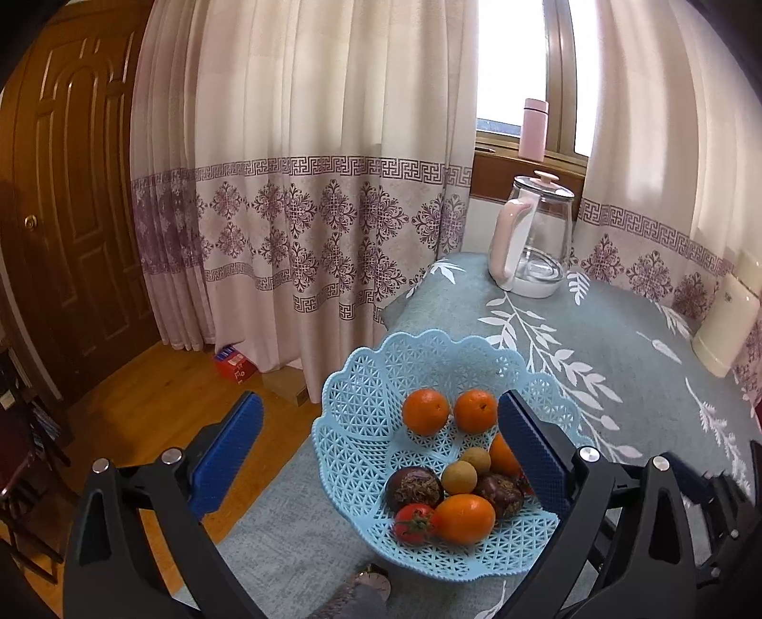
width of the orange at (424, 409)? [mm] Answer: around 38 millimetres
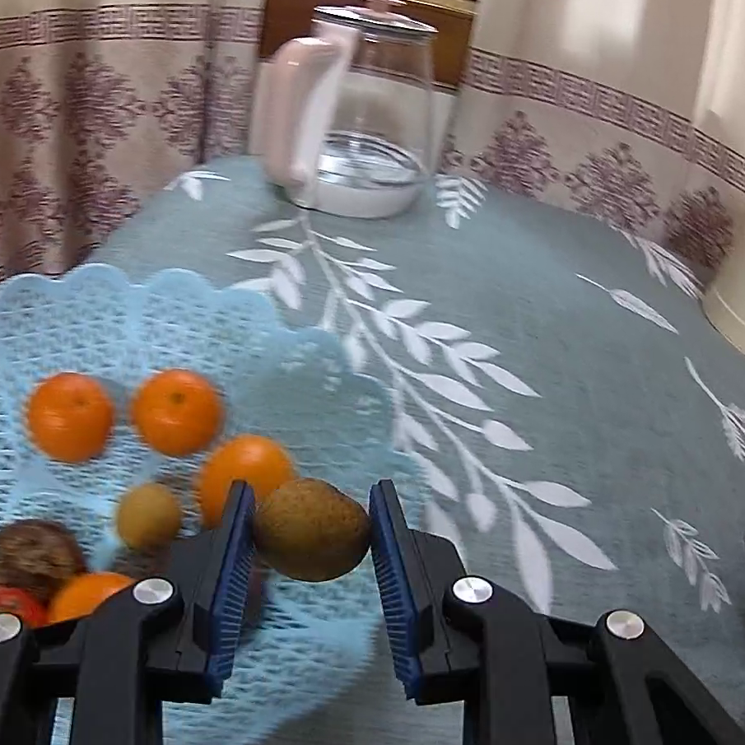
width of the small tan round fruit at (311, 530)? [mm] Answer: around 27 millimetres
